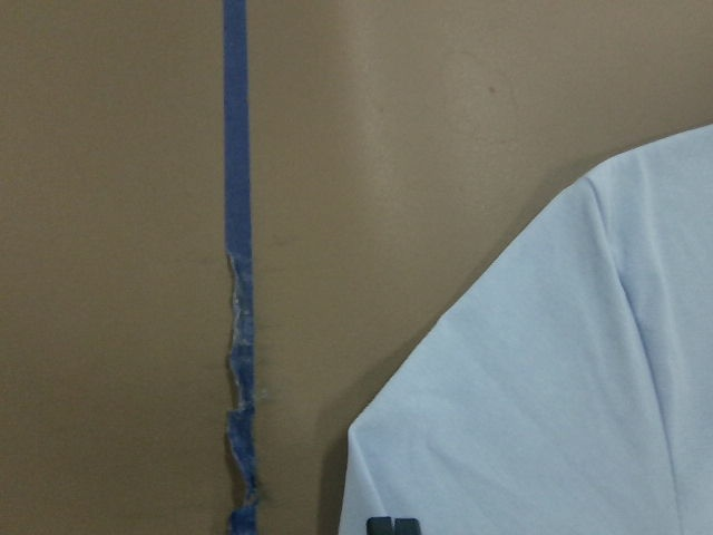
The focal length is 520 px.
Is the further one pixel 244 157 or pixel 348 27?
pixel 348 27

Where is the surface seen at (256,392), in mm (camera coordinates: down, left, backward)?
(44, 36, -187)

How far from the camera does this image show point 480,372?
209mm

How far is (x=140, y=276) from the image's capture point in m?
0.189

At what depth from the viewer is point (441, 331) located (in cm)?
20.9

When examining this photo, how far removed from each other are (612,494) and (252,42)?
24.2cm

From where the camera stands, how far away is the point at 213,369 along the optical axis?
18.5 cm

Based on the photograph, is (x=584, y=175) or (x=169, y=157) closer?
(x=169, y=157)

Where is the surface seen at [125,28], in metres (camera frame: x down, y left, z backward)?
(-0.101, 0.097, -0.216)

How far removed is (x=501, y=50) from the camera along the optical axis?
0.261 meters

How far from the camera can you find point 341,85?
233 millimetres

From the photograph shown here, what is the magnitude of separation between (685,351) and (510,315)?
0.289 ft

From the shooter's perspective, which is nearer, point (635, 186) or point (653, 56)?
point (635, 186)

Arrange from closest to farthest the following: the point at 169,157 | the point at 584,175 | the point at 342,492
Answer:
1. the point at 342,492
2. the point at 169,157
3. the point at 584,175

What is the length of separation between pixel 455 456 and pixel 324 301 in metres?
0.077

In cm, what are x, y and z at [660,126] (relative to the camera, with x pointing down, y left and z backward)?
(-7.6, -16.0, -27.2)

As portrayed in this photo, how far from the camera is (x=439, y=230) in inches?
8.80

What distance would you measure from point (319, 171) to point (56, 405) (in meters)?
0.129

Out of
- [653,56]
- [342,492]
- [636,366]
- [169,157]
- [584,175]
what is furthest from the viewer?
[653,56]

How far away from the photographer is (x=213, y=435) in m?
0.179

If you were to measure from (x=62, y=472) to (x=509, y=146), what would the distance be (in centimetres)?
22.2

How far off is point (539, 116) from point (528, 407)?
14.0cm

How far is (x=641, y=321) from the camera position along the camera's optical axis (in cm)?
23.4
